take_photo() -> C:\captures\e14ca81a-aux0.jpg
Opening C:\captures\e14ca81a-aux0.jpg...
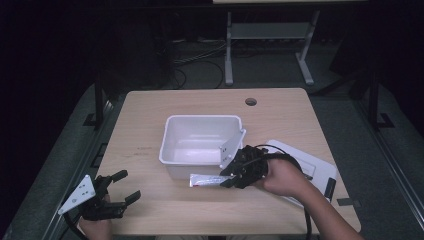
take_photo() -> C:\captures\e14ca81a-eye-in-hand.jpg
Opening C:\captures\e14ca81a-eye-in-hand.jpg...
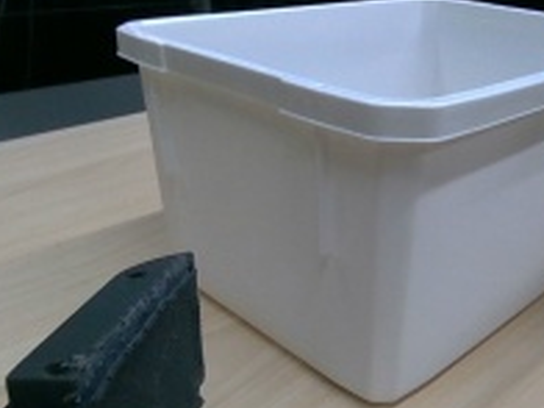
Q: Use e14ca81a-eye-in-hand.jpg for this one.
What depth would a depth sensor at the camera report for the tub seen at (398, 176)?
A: around 19.3 centimeters
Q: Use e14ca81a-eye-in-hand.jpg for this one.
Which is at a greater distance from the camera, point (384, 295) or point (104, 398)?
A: point (384, 295)
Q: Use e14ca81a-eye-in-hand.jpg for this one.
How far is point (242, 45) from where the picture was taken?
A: around 33.3 centimeters
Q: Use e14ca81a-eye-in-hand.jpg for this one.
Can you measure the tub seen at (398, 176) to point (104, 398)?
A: around 13.9 centimeters
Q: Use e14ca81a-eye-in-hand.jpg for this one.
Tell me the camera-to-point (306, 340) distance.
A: around 25.8 centimeters
